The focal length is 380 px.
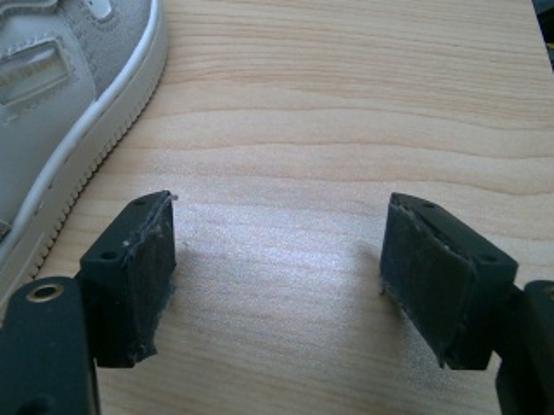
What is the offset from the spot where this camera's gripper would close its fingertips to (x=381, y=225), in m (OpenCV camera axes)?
(0.032, -0.001, 0.006)

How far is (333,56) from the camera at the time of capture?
154mm

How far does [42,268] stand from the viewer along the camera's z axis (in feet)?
0.343

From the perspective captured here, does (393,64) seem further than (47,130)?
Yes

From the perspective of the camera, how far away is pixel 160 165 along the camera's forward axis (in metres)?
0.123

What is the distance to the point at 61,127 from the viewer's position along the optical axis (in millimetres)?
101

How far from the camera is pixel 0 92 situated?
0.274 feet

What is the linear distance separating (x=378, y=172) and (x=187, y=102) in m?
0.072

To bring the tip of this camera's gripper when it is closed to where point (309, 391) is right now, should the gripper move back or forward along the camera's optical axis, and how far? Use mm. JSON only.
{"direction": "back", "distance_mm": 18}

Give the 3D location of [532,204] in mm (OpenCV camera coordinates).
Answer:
(81, -1, 126)

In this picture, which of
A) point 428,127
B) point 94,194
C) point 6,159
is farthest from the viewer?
point 428,127

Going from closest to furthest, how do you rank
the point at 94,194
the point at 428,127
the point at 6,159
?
the point at 6,159
the point at 94,194
the point at 428,127

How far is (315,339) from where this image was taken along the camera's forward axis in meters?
0.101

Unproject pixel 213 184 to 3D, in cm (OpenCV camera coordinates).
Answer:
(-2.1, -0.8, 12.1)

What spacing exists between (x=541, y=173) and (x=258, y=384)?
0.115m

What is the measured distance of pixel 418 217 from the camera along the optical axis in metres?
0.082

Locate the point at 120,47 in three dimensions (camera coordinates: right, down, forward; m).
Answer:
(-0.052, -0.053, 0.120)

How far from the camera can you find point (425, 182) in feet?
0.418

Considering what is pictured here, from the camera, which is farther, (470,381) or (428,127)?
(428,127)

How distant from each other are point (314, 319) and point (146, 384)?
46 millimetres

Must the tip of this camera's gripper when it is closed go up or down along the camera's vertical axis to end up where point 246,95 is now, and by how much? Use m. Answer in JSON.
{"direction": "up", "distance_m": 0.048}

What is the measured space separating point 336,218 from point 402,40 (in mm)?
91

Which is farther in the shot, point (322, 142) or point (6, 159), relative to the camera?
point (322, 142)

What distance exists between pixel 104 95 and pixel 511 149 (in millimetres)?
138

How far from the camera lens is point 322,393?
0.311ft

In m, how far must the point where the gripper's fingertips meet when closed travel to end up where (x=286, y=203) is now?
0.011

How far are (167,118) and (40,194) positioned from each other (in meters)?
0.051
